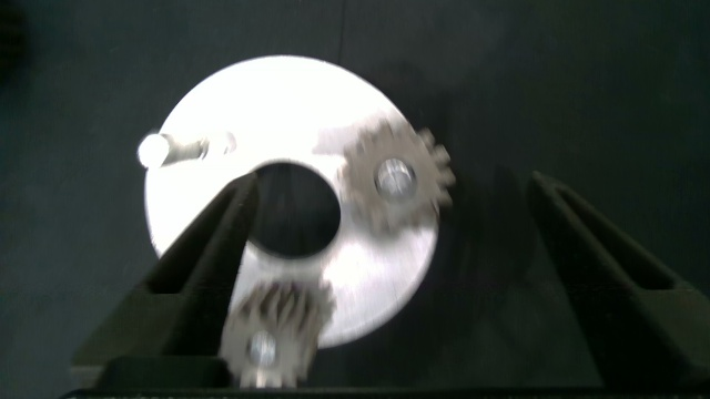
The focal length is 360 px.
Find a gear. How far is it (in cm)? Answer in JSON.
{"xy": [397, 175], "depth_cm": 13.6}
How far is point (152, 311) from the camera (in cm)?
7.3
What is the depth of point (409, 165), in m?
0.135
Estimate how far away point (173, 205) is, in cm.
17.0
